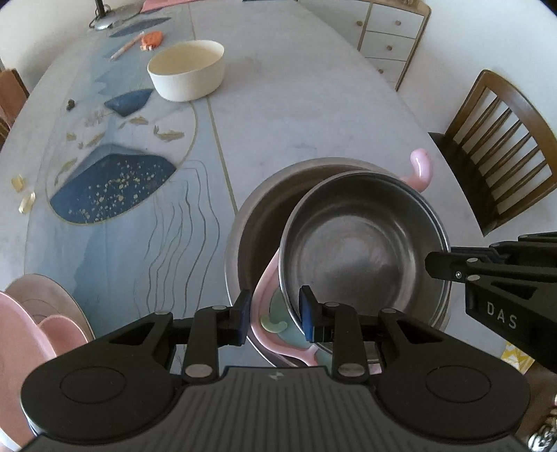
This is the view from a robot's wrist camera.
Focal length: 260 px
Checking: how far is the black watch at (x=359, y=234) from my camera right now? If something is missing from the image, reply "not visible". not visible
